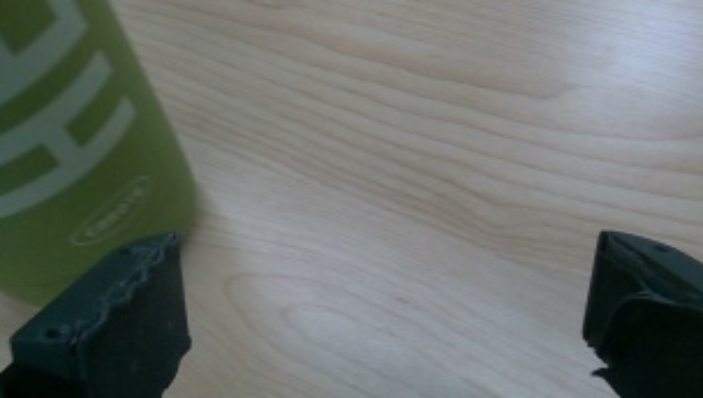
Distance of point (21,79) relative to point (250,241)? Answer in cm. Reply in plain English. The distance is about 8.4 cm.
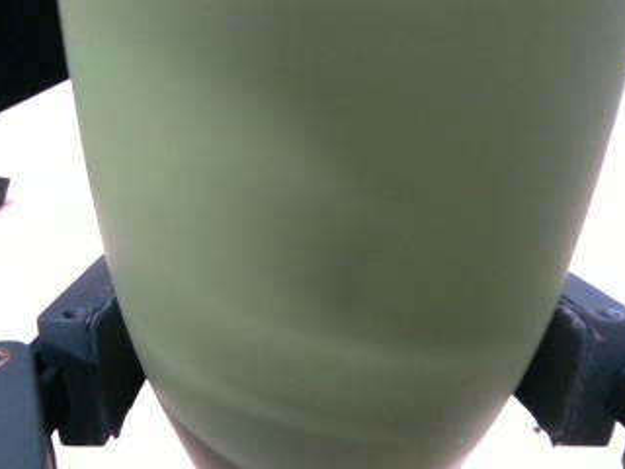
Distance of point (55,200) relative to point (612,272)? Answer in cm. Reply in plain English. The distance is about 39.0 cm.
